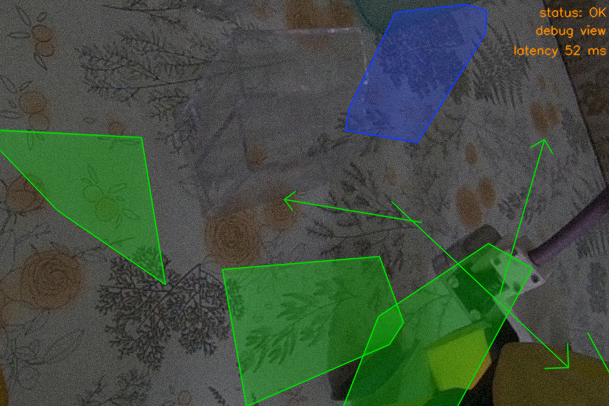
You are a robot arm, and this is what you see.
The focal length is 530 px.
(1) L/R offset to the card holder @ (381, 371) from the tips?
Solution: 8.6 cm to the right, more or less.
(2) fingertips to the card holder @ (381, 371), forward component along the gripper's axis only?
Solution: About 17.4 cm along the axis.
